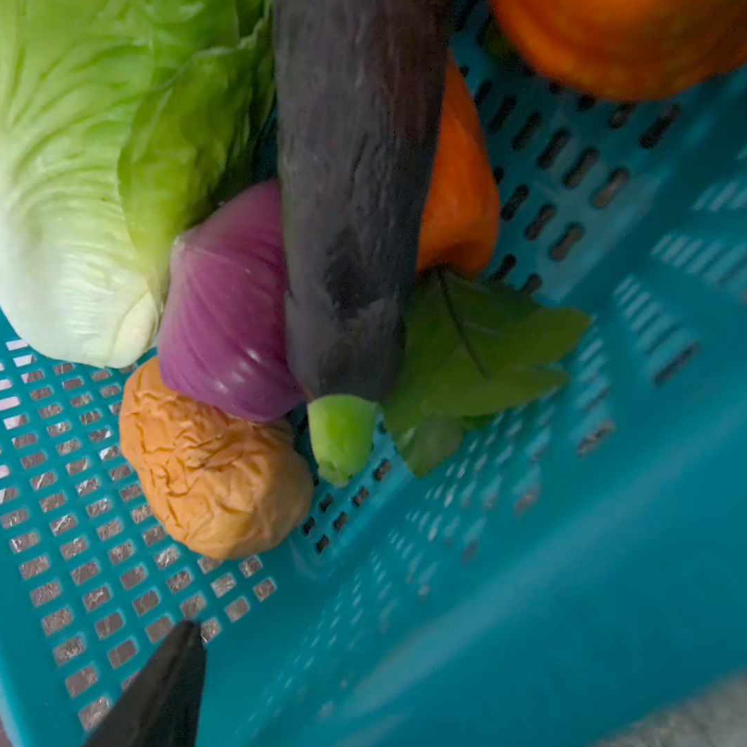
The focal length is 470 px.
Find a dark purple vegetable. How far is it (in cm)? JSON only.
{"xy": [360, 14], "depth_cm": 8.6}
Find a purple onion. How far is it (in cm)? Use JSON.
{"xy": [222, 327], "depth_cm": 12.4}
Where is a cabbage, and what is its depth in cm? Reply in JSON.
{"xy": [87, 74], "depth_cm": 11.7}
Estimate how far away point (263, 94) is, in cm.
13.3
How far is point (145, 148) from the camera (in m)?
0.128
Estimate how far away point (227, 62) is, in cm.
11.6
